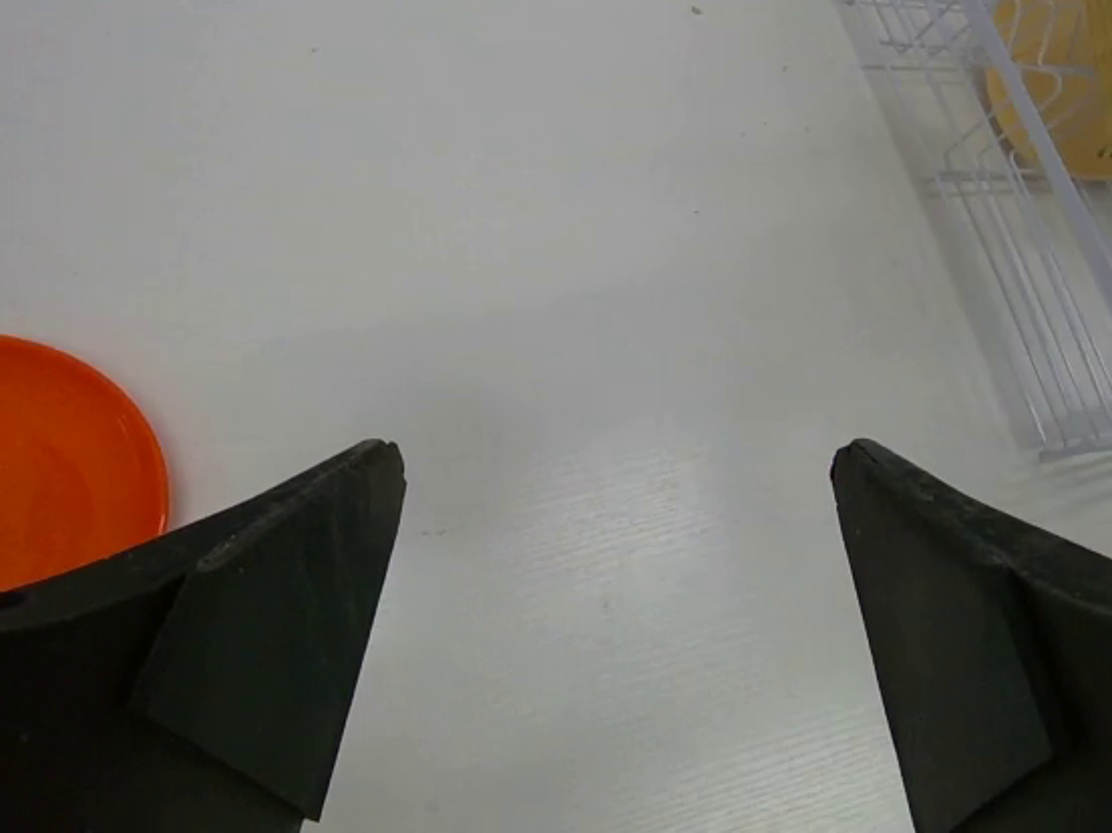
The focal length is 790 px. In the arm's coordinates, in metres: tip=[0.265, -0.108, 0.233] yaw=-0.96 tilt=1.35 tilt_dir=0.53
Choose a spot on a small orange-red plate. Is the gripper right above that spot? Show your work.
Small orange-red plate: pixel (83, 465)
Going straight down, the gripper lands at: (474, 612)
Offset right in the picture ≈ -0.157 m
Offset up in the picture ≈ 0.048 m
Picture right, in the arm's axes = (cos(yaw), sin(yaw)) = (cos(-0.96), sin(-0.96)) = (0.574, -0.819)
Picture up, in the arm's axes = (-sin(yaw), cos(yaw)) = (0.819, 0.574)
Move = offset right × picture right + offset up × picture up = -0.157 × (0.574, -0.819) + 0.048 × (0.819, 0.574) = (-0.051, 0.156) m
Target = tip + move = (0.265, -0.108) + (-0.051, 0.156) = (0.214, 0.048) m
Length of the move = √((-0.051)² + 0.156²) = 0.164 m
Lined up (within 0.02 m)? 0.164 ≥ 0.02, so no
